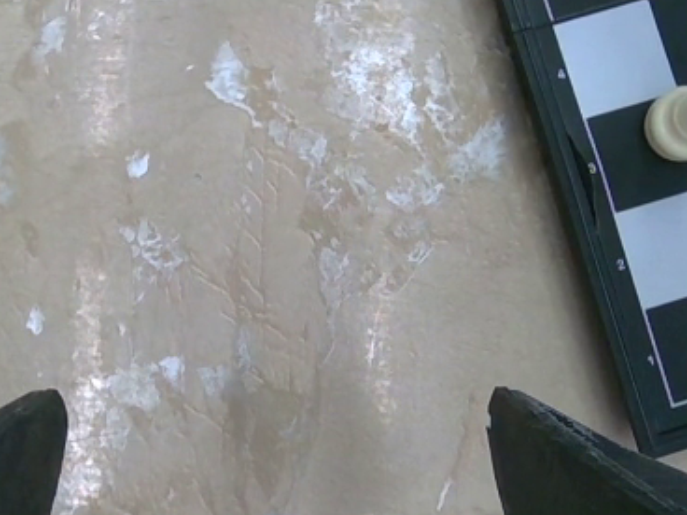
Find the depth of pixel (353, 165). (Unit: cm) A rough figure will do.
28 cm or so.
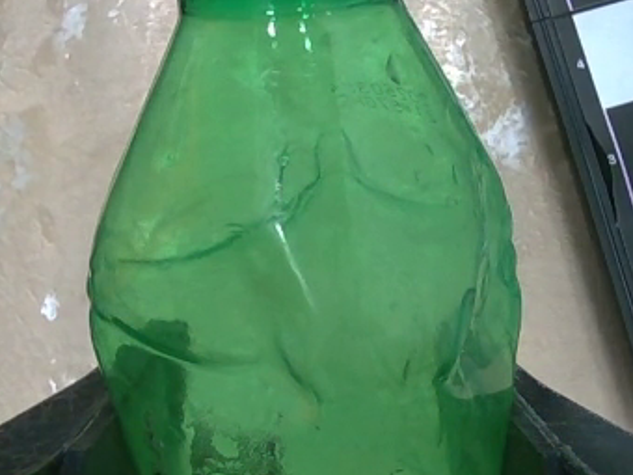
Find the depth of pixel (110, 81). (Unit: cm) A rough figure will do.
28 cm or so.
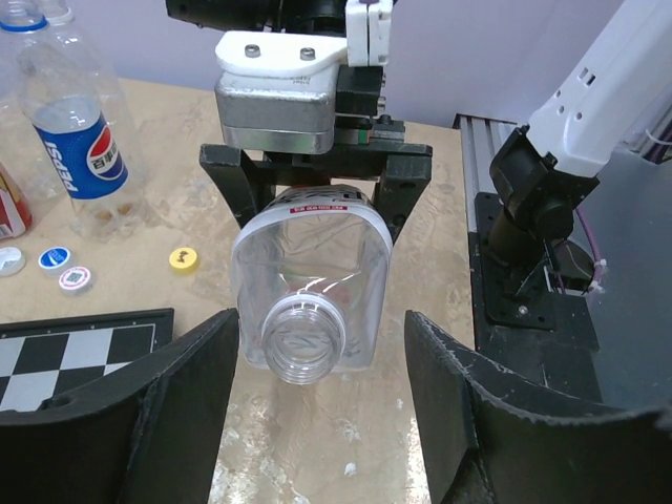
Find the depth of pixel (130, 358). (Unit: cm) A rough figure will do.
35 cm or so.
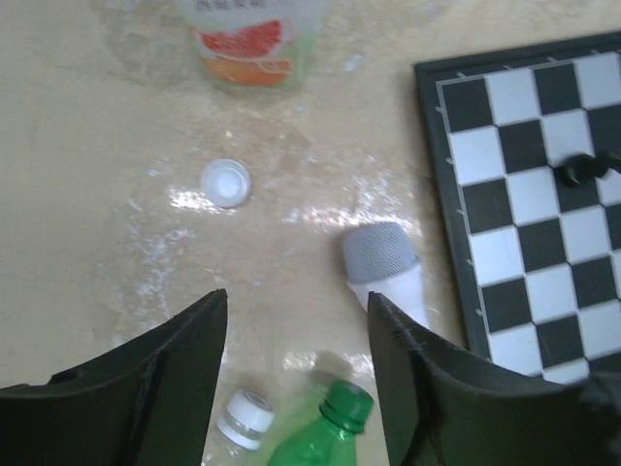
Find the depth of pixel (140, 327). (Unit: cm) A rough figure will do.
25 cm or so.
